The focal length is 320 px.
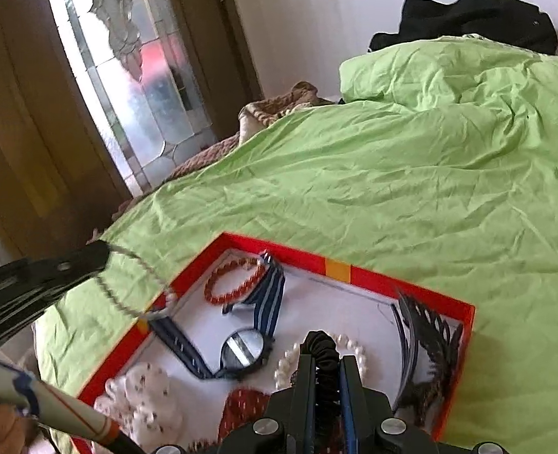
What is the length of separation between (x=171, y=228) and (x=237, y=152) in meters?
0.205

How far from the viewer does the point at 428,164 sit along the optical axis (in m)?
0.415

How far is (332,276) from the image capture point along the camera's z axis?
0.282 m

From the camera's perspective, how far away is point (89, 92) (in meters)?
0.740

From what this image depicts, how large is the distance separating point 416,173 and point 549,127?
9.39 inches

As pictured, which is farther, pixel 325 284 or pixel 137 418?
pixel 325 284

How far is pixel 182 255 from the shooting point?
14.75 inches

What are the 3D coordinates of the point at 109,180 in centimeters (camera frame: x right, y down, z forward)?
(-51.5, -16.0, 85.7)

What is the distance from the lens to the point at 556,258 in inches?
9.06

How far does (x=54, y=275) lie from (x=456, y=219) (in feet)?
1.225

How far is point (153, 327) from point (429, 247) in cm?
26.3

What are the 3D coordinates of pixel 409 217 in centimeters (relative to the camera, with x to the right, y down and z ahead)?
(14.6, -1.4, 33.6)

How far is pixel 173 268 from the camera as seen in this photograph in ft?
1.179

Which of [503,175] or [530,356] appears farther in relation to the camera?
[503,175]

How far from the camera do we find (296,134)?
555 mm

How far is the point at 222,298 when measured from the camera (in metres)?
0.297

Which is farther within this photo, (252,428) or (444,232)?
(444,232)

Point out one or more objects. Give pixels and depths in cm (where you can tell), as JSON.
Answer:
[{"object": "chain", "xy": [133, 288]}, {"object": "green sheet", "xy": [483, 175], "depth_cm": 37.0}, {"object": "black coiled hair tie", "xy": [323, 344]}, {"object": "red bead bracelet", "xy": [234, 280]}, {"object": "red-rimmed box", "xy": [411, 290], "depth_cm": 23.2}, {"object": "striped strap", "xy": [266, 303], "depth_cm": 25.7}]
